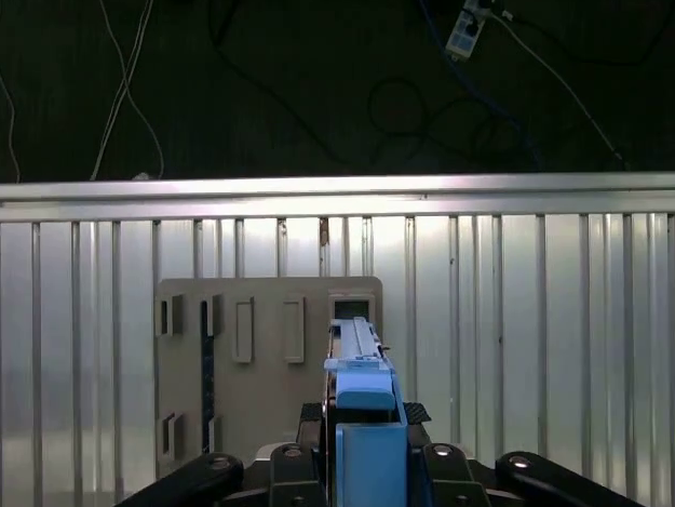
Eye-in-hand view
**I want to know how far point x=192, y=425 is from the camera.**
0.392 m

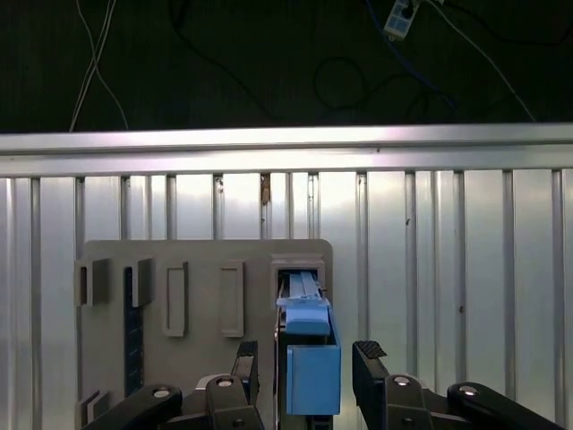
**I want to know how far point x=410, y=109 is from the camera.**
1.121 m

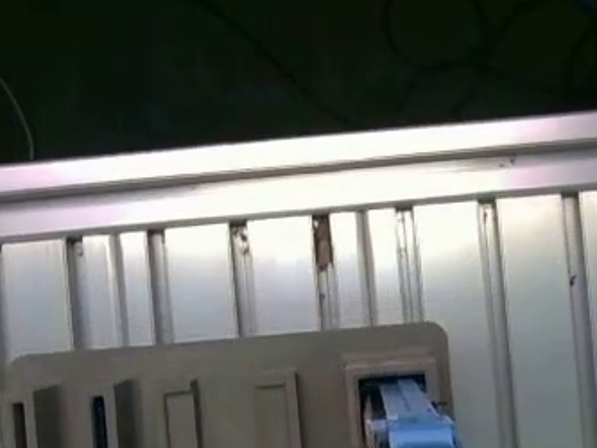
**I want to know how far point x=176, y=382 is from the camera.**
0.325 m

